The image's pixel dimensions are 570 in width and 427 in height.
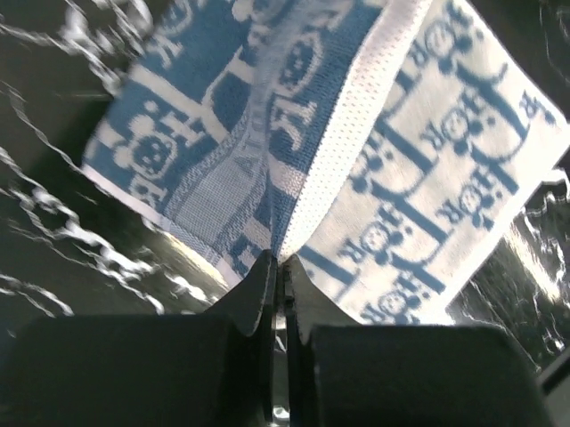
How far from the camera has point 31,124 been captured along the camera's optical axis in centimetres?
21.9

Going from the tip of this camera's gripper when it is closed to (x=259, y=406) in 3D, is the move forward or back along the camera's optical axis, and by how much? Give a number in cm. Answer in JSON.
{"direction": "back", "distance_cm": 7.7}

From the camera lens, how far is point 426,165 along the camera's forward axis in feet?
0.935

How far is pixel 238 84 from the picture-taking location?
228 millimetres

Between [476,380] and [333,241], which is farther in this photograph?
[333,241]

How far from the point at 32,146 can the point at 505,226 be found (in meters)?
0.383

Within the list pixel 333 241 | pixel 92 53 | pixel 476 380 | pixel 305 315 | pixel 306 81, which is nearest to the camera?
pixel 476 380

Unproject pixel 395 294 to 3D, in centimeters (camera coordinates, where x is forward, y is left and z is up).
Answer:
(30.6, -9.7, -6.8)

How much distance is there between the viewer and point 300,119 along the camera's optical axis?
0.431ft

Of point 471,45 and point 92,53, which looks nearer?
point 92,53

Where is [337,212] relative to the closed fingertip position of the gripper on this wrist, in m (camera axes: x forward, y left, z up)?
(0.129, -0.042, 0.023)

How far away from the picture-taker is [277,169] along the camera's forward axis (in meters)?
0.136

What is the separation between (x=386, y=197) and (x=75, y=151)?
23.0 cm

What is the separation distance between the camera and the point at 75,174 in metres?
0.231

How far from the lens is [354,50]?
0.122 meters

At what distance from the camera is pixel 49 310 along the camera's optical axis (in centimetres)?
24.9

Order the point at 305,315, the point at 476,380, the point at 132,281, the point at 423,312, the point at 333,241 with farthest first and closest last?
the point at 423,312 → the point at 333,241 → the point at 132,281 → the point at 305,315 → the point at 476,380

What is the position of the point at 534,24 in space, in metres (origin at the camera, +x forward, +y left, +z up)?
(0.277, -0.200, 0.155)

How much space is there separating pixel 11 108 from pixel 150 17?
0.341 ft

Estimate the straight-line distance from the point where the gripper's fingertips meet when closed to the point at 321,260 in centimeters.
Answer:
13.9

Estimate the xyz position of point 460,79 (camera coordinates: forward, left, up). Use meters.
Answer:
(0.274, -0.139, 0.109)

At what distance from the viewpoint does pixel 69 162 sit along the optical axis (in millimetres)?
229

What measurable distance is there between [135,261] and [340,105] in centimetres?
19.8

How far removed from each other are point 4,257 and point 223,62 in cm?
19.8

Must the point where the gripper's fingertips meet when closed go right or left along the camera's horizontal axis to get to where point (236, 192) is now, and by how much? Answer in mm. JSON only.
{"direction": "left", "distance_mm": 27}

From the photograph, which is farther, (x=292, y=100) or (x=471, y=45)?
(x=471, y=45)

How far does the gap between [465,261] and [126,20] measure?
328mm
